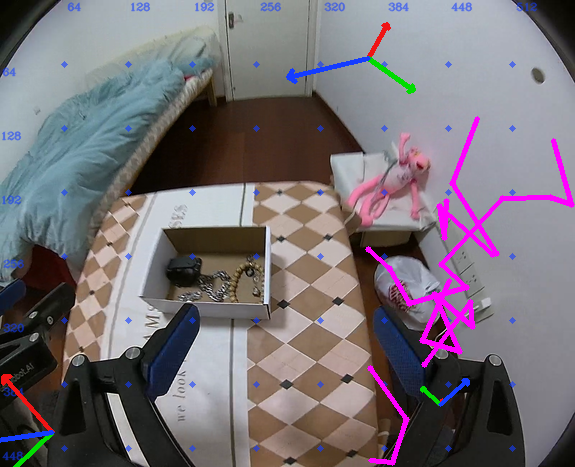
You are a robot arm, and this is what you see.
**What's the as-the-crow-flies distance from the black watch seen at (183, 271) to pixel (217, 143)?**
~140.7 cm.

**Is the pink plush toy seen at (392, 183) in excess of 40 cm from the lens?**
Yes.

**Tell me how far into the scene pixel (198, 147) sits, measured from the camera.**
~141.2 cm.

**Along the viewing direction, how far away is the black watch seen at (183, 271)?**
~30.2 cm.

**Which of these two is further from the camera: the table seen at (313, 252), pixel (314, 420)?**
The table seen at (313, 252).

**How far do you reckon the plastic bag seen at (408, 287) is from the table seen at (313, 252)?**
~43.6 cm.

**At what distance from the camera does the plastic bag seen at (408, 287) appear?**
~61.9 cm.

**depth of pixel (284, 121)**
~164.2 cm.

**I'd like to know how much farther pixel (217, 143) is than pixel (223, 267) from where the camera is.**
~107.3 cm.

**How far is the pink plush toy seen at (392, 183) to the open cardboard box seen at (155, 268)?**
~83.2 cm.

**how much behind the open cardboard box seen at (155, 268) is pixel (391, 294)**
~36.2 cm.

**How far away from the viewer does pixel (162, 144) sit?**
~147.1 cm.

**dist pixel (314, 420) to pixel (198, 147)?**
~165.5 cm.

